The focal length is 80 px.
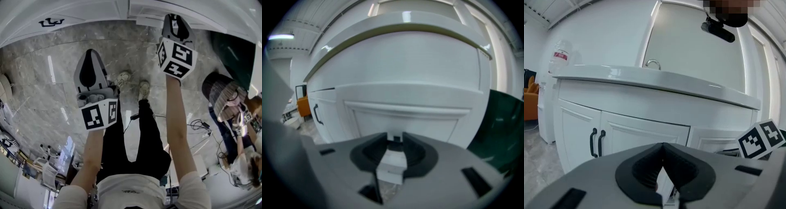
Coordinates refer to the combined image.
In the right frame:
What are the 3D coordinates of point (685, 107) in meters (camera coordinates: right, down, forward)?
(0.087, 0.008, 0.226)

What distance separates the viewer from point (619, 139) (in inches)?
9.47

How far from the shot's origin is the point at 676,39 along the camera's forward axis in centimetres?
85.3

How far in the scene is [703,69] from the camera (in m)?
0.831

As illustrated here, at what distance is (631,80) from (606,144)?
0.227 metres

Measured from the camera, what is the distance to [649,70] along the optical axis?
0.688 feet

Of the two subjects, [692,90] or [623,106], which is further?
[623,106]

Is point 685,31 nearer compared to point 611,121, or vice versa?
point 611,121

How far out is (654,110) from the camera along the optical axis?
9.17 inches

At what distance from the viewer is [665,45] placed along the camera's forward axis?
0.865 m

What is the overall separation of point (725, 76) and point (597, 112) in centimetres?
130.0

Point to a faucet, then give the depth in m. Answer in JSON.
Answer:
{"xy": [653, 60], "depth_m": 0.584}

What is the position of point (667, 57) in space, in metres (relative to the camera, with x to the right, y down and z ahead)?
(0.135, -0.545, 0.865)

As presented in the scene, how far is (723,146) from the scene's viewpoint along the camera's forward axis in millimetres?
214

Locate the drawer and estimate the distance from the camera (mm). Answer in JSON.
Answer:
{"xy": [716, 142], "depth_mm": 216}

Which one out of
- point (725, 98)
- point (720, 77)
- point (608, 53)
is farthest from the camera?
point (720, 77)

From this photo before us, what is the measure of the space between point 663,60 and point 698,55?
456 millimetres

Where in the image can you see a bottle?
(560, 56)

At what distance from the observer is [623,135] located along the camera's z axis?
24.0 cm

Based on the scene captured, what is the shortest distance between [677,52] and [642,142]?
3.351ft
